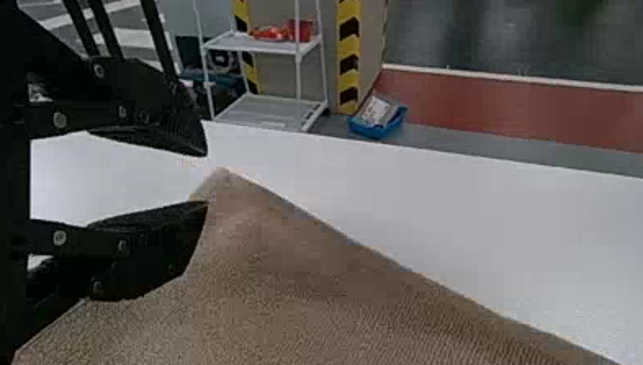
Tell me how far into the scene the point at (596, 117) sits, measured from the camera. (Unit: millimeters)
about 1997 mm
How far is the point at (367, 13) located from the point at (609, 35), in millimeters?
about 2775 mm
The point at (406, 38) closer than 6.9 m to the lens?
yes
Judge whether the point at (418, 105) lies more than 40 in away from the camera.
yes
